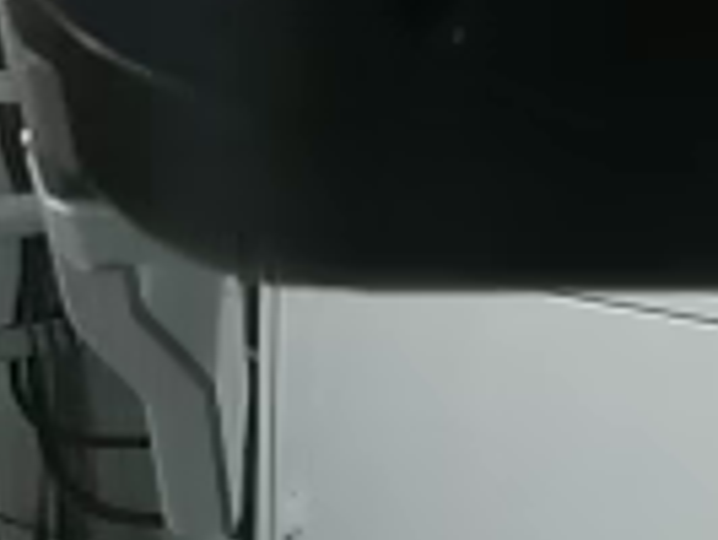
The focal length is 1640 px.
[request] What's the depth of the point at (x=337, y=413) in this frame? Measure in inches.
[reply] 65.2 inches.
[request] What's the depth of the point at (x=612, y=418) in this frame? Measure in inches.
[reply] 56.9 inches.
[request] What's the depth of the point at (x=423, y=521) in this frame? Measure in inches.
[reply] 63.3 inches.
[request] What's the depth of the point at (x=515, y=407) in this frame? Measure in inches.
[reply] 59.4 inches.
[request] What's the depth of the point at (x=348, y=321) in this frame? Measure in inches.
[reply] 64.0 inches.
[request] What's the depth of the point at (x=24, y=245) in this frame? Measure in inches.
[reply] 77.4 inches.
